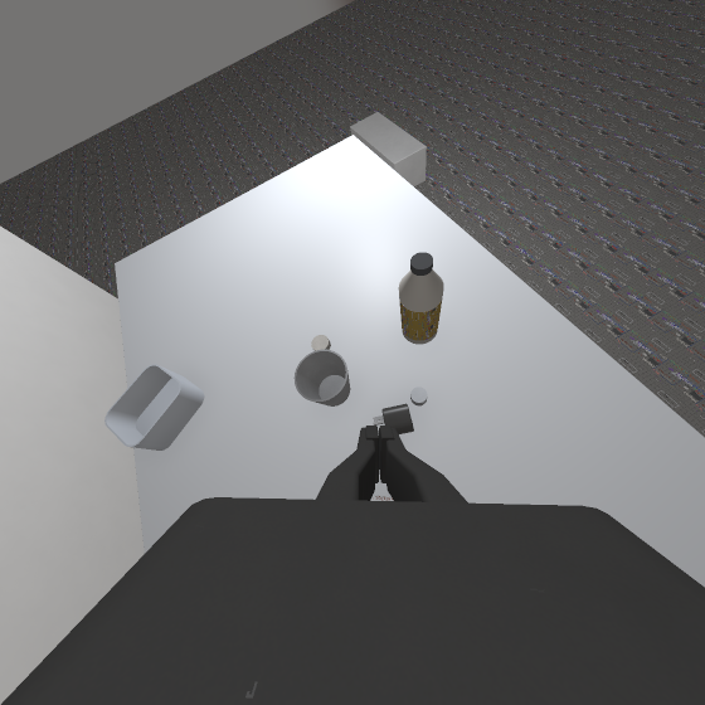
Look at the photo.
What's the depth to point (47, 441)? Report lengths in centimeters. Estimated at 51.4 centimeters.
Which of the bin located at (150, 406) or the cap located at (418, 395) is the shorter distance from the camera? The nearer one is the cap.
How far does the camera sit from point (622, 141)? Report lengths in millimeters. Depth: 1541 millimeters.
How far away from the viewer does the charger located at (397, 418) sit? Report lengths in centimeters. Somewhere near 44.0 centimeters.
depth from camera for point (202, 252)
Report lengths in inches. 30.2 inches.
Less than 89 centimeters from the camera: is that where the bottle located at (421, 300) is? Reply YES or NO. YES.
